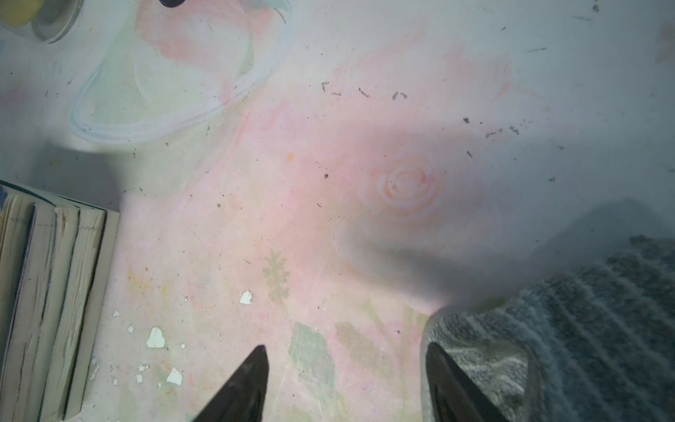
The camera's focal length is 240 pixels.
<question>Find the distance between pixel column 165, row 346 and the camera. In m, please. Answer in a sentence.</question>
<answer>Pixel column 165, row 346 sits about 0.203 metres away.</answer>
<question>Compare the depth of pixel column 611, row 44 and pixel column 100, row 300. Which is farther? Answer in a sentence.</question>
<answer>My answer is pixel column 100, row 300.</answer>
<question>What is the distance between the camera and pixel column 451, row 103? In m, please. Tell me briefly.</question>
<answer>Approximately 0.149 metres.</answer>
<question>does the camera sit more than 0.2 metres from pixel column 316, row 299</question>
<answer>no</answer>
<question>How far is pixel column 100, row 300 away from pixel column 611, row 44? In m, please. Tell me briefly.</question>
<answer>About 0.418 metres.</answer>
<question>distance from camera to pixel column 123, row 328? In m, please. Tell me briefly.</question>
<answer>Approximately 0.219 metres.</answer>
